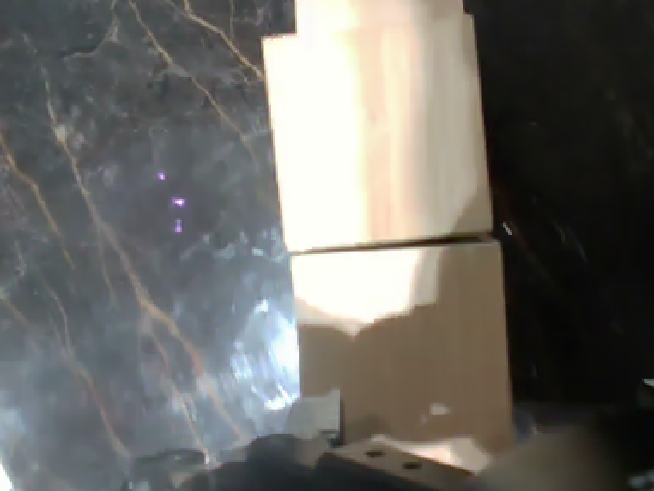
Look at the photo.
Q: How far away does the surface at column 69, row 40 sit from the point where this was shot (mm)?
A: 343 millimeters
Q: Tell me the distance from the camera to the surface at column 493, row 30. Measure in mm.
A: 323 millimeters
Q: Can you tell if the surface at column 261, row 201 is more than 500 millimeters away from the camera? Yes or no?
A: no
